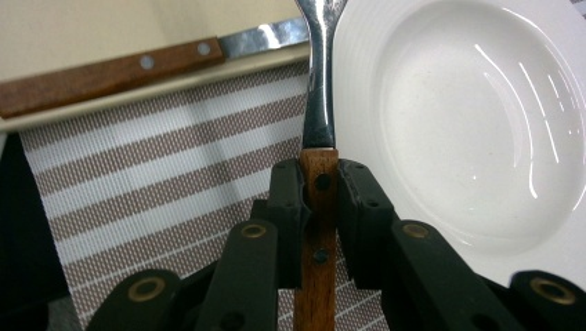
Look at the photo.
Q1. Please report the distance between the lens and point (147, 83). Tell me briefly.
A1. 5.6 in from the camera.

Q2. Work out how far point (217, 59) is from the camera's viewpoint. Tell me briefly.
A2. 5.9 in or so.

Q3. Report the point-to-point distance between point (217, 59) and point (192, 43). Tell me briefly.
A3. Just about 0.6 in.

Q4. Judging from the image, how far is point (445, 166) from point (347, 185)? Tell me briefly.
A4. About 5.1 in.

